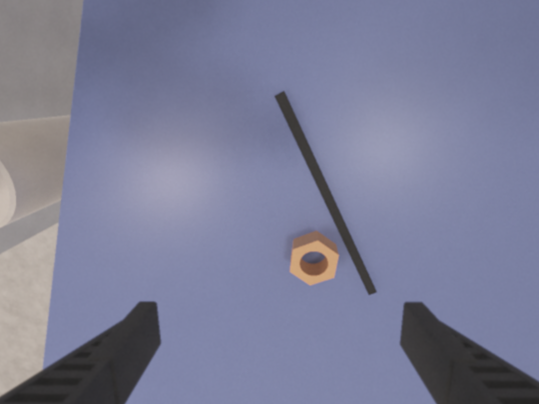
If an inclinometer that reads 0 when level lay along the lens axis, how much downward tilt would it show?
70°
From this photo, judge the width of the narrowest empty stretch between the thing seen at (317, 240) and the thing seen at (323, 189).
0.3 in
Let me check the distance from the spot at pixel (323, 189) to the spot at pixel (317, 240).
1.7 in
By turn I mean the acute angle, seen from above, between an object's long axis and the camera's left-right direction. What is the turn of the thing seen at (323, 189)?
63°
